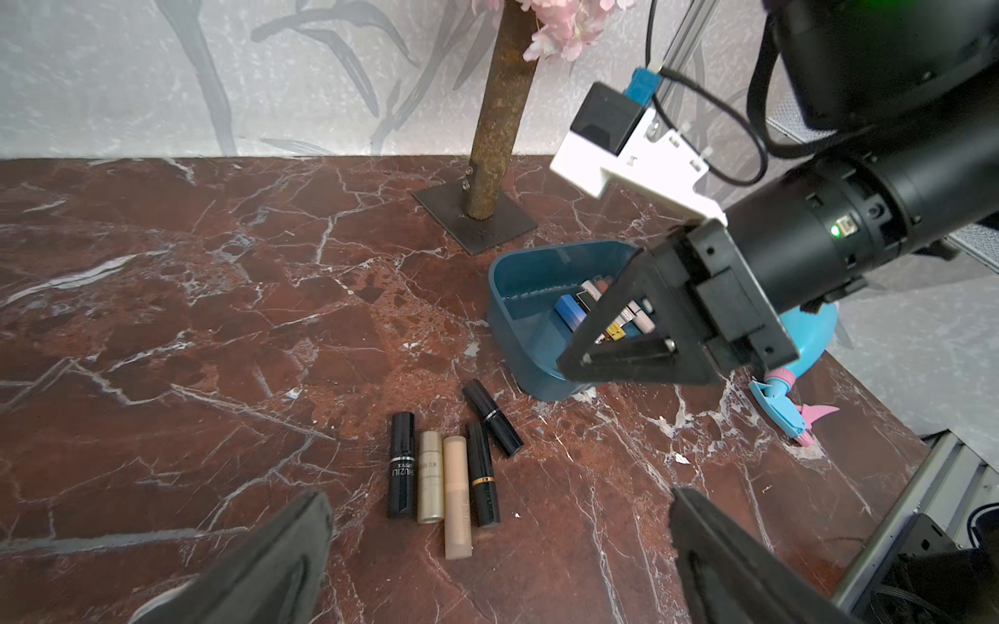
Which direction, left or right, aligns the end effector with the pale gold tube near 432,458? Confirmed: left.
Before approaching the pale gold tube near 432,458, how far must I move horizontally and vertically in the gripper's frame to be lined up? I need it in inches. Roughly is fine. Move 2 in left and 6 in down.
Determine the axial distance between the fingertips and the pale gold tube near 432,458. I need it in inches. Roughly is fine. About 6 in along the axis.
